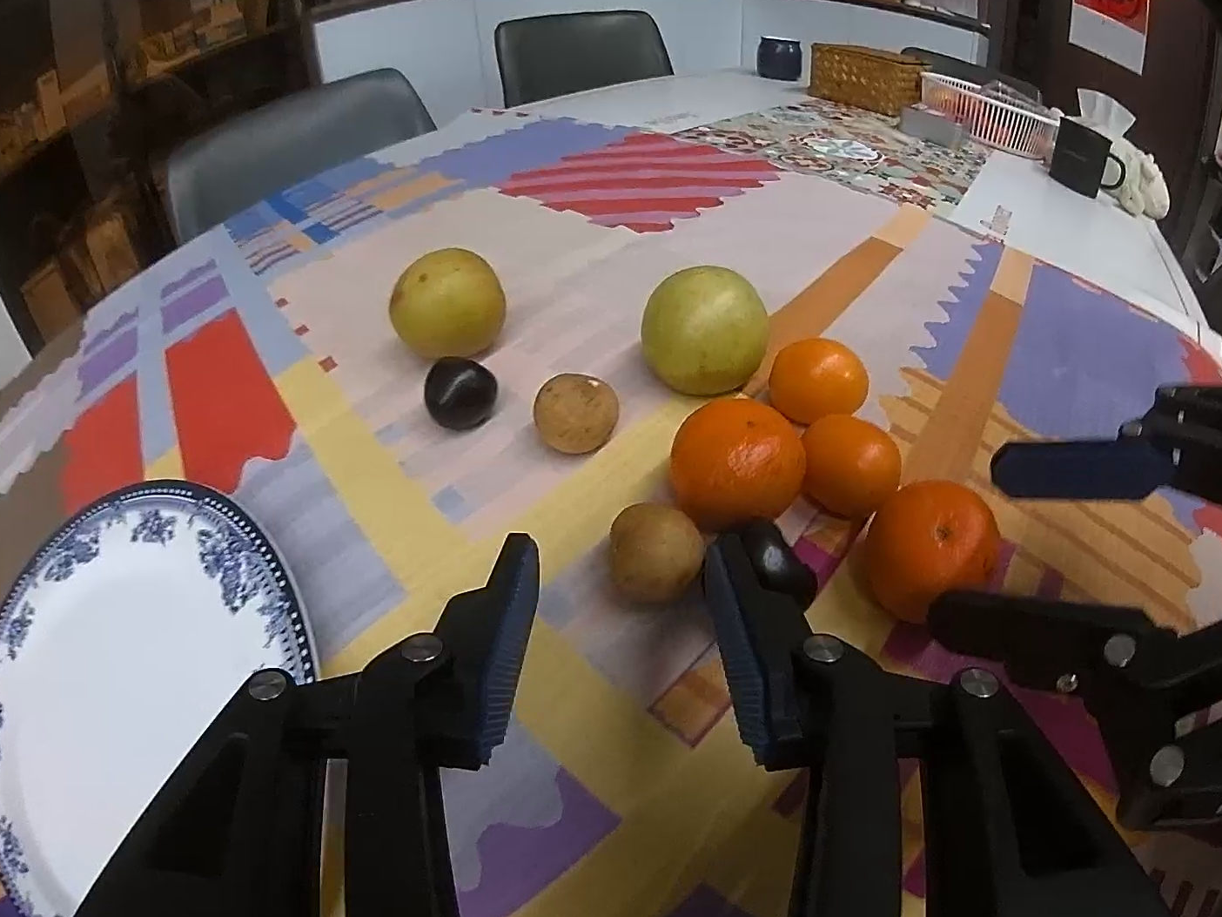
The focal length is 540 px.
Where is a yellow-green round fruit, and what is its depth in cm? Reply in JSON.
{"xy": [446, 301], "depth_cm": 19.7}
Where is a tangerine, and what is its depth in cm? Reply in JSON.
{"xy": [736, 455], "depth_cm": 14.1}
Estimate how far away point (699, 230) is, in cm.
31.5
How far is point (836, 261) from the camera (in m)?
0.284
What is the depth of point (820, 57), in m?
0.663
